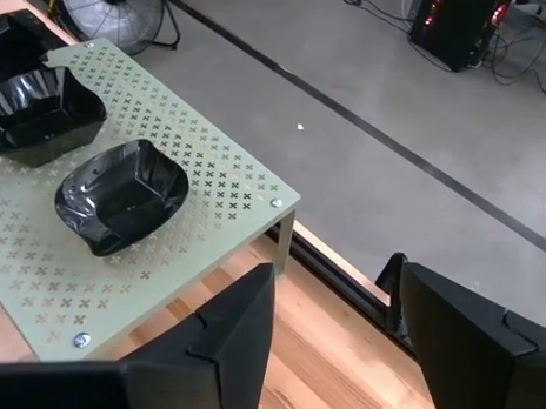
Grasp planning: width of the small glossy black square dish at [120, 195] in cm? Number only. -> 8.8
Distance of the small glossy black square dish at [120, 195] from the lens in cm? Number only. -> 29.8
